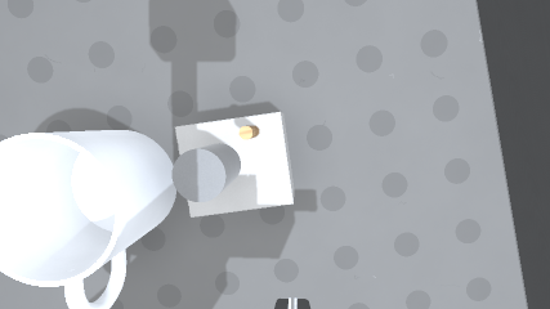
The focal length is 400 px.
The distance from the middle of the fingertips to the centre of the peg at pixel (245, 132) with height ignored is 5.5 centimeters.
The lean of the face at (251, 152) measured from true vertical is 90°.
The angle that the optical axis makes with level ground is 84°.
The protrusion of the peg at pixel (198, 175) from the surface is 5.3 centimeters.
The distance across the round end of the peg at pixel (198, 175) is 2.7 centimeters.
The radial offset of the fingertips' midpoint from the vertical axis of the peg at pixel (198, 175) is 5.5 centimeters.
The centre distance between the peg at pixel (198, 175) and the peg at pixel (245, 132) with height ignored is 3.0 centimeters.
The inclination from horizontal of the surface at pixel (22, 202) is 90°.
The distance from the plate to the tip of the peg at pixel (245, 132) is 3.8 centimeters.
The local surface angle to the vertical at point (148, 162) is 0°.
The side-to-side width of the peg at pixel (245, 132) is 0.7 centimeters.
